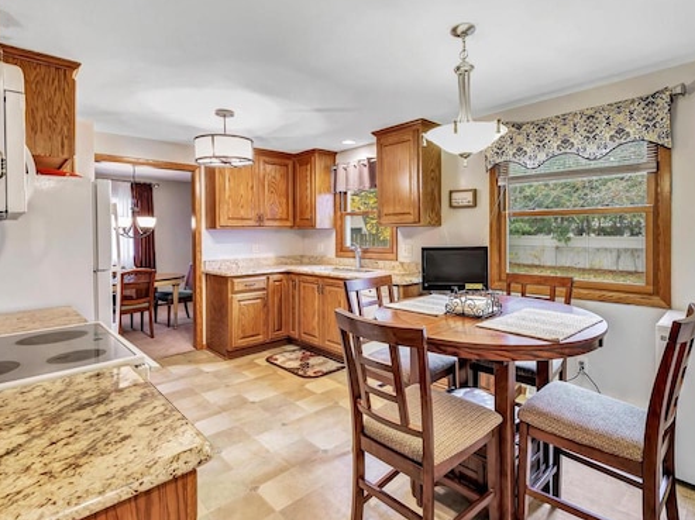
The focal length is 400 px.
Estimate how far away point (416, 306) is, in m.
2.324
